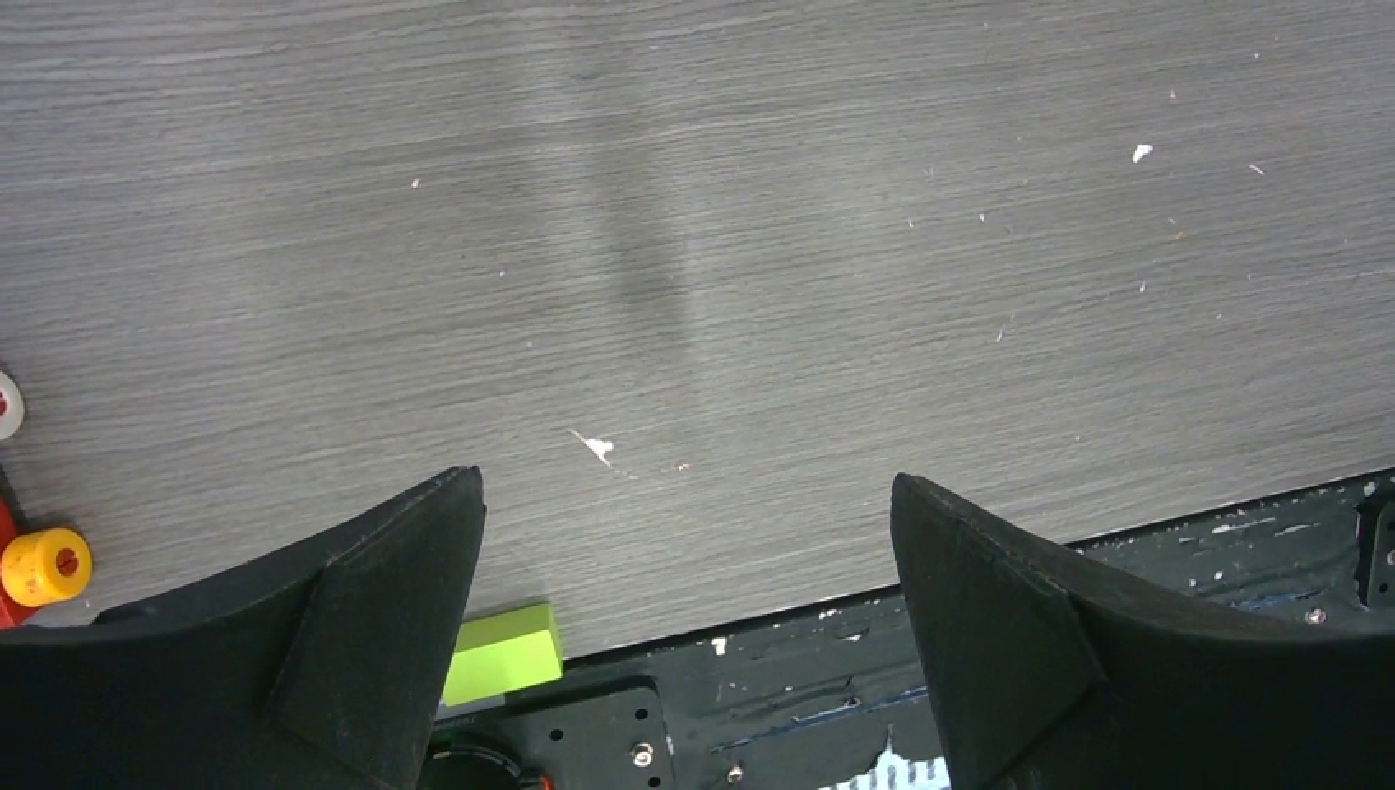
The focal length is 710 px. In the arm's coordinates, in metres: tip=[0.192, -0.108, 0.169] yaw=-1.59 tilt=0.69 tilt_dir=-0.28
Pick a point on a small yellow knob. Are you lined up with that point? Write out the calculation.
Small yellow knob: at (45, 560)
Going straight down, the gripper lands at: (615, 366)
Offset right in the image ≈ -0.211 m
Offset up in the image ≈ -0.060 m
Image right, in the arm's axes = (cos(yaw), sin(yaw)) = (cos(-1.59), sin(-1.59)) = (-0.019, -1.000)
Image up, in the arm's axes = (-sin(yaw), cos(yaw)) = (1.000, -0.019)
Move = offset right · image right + offset up · image up = -0.211 · (-0.019, -1.000) + (-0.060) · (1.000, -0.019) = (-0.056, 0.212) m
Goal = tip + move = (0.192, -0.108) + (-0.056, 0.212) = (0.136, 0.104) m
Length of the move = √((-0.056)² + 0.212²) = 0.219 m
Lined up (within 0.02 m)? 0.219 ≥ 0.02, so no
